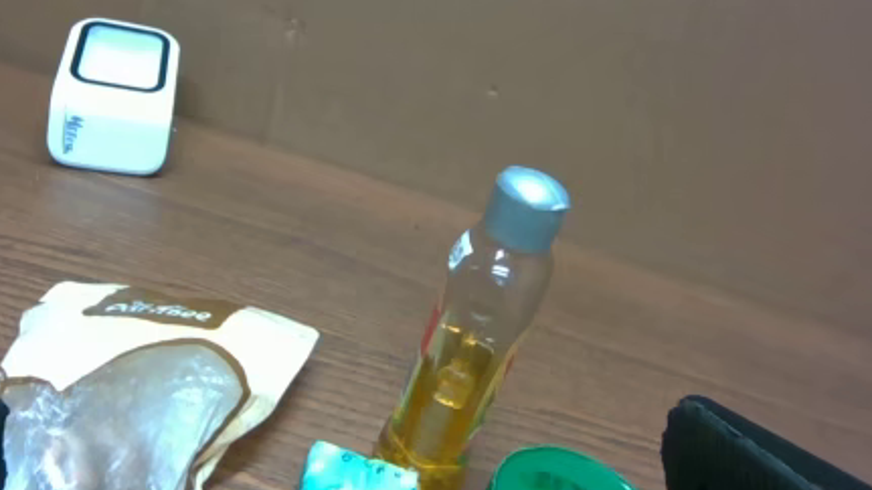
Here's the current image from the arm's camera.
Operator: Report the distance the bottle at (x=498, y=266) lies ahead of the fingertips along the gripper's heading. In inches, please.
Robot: Around 6.3 in to go.
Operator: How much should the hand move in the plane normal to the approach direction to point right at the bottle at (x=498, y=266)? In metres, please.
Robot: Go 0.060 m right and 0.071 m down.
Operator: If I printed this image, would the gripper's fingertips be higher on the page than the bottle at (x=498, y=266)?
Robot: No.
